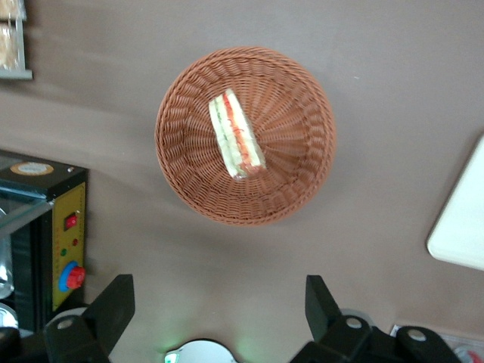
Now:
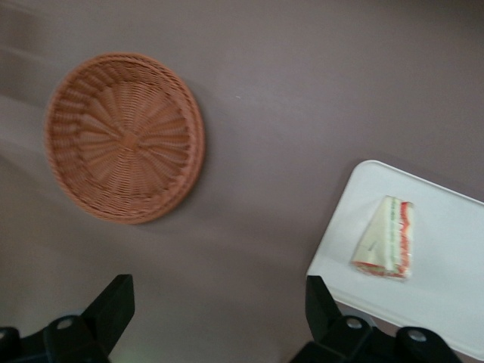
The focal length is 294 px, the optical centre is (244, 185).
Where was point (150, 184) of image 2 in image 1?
[269, 181]
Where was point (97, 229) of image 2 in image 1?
[214, 230]
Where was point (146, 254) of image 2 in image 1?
[266, 245]
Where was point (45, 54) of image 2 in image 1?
[130, 55]
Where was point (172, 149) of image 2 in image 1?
[290, 143]
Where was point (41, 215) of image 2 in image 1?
[154, 225]
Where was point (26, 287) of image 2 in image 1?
[151, 289]
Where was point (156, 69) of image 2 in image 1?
[277, 63]
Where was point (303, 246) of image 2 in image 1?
[423, 218]
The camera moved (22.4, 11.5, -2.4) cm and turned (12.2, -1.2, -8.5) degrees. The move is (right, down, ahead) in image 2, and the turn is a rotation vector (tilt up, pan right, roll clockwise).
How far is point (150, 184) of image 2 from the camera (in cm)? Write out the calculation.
In image 1: (269, 181)
Lens distortion: small
Without the rotation = (269, 181) rotated by (-12.2, 1.2, 8.5) degrees = (271, 249)
Parallax in x = 271 - 150 = 121 px
Pixels from centre = 271 - 244 = 27 px
Depth = (focal length * move right - pixels from centre * move ahead) / parallax = (294 * 22.4 - 27 * (-2.4)) / 121 = (6585.6 - (-64.8)) / 121 = 6650.4 / 121 = 55.0 cm
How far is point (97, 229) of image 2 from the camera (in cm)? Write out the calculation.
In image 1: (214, 230)
Lens distortion: small
Without the rotation = (214, 230) rotated by (-12.2, 1.2, 8.5) degrees = (207, 292)
Parallax in x = 207 - 97 = 110 px
Pixels from centre = 207 - 244 = -37 px
Depth = (focal length * move right - pixels from centre * move ahead) / parallax = (294 * 22.4 - (-37) * (-2.4)) / 110 = (6585.6 - 88.8) / 110 = 6496.8 / 110 = 59.1 cm
